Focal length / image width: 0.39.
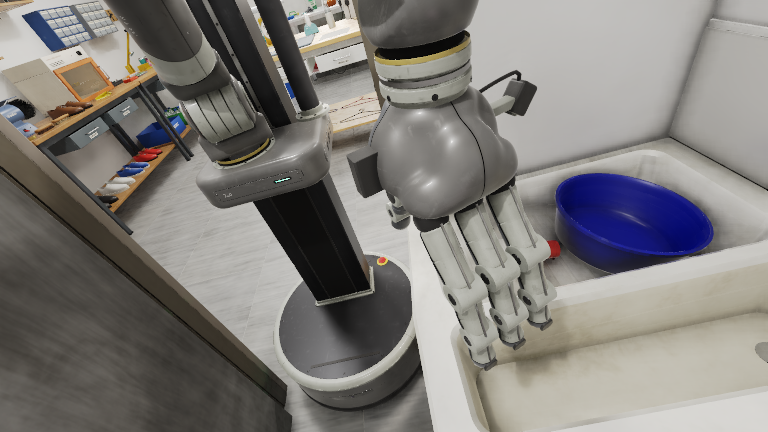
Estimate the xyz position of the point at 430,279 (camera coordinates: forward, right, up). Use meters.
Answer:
(0.489, 0.071, -0.098)

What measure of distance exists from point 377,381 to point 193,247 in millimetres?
1857

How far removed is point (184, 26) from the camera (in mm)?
463

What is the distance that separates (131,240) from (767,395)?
108.8 centimetres

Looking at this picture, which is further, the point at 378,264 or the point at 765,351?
the point at 378,264

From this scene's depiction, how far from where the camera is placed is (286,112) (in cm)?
80.0

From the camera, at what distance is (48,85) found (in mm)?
2613

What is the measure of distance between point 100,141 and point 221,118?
3719 millimetres

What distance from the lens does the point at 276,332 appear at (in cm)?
122.4

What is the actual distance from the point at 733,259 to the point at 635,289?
122 mm

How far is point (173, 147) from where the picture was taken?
3.480 m

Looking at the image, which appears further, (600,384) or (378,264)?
(378,264)

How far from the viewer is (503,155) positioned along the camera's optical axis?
0.206 meters

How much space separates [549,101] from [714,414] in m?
0.454

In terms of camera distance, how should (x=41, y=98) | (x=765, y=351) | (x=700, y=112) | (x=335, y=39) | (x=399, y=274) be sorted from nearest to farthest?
(x=765, y=351) → (x=700, y=112) → (x=399, y=274) → (x=335, y=39) → (x=41, y=98)

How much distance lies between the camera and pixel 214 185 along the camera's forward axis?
66.7 cm

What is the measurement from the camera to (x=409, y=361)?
110.5 cm

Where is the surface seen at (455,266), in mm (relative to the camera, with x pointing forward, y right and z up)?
(220, 49, -35)

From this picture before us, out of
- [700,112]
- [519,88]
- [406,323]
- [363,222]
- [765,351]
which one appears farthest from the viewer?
[363,222]

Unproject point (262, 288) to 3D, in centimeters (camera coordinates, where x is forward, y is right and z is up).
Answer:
(179.5, -68.5, -40.9)

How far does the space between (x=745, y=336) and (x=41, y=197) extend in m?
1.181

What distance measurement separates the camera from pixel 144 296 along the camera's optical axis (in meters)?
0.723

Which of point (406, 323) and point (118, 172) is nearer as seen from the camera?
point (406, 323)
